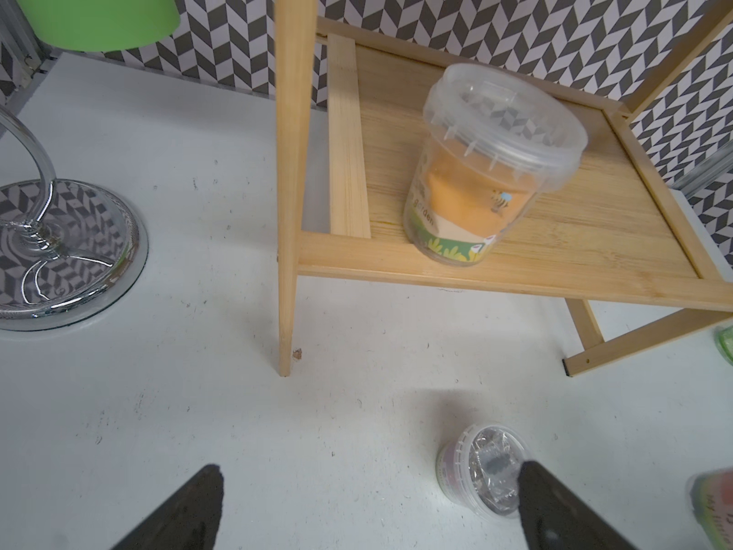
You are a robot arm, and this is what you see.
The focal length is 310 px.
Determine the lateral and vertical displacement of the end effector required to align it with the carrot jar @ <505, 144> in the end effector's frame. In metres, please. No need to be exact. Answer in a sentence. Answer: Go 0.05 m to the right and 0.08 m up.
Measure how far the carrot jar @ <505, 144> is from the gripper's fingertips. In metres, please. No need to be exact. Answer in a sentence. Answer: The gap is 0.12 m.
